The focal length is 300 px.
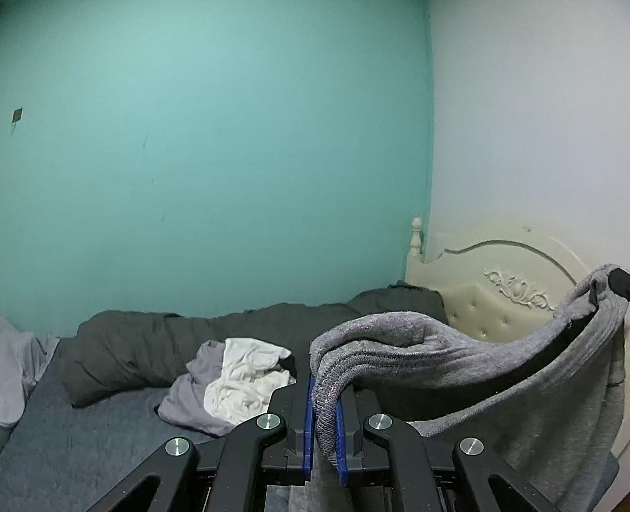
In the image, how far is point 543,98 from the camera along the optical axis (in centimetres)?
74.0

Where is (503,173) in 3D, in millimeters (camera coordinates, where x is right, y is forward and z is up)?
(756, 1000, 349)

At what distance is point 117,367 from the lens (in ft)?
2.703

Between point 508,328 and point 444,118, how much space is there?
102.9 centimetres

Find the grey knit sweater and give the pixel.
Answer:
[456, 364]

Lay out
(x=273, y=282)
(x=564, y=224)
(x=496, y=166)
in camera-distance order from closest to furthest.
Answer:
1. (x=564, y=224)
2. (x=496, y=166)
3. (x=273, y=282)

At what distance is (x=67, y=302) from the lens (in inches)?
35.54

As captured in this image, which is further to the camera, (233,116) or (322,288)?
(322,288)

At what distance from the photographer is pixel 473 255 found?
118.5 centimetres

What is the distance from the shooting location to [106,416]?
0.728 metres

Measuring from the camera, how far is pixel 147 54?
83.8cm

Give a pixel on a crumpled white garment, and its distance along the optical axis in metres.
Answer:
(249, 384), 0.912 metres

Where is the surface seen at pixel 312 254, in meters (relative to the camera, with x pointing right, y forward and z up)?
(-0.012, 1.386, 0.007)

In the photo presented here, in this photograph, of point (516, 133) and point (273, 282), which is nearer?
point (516, 133)

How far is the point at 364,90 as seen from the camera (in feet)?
4.080

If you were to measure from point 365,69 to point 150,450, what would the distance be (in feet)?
5.708

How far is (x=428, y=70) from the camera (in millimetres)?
1303

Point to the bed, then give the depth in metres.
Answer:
(94, 456), 0.542 metres

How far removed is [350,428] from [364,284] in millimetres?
1495

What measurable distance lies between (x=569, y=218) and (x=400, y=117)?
931mm

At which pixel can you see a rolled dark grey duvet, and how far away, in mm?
(152, 345), 960 mm
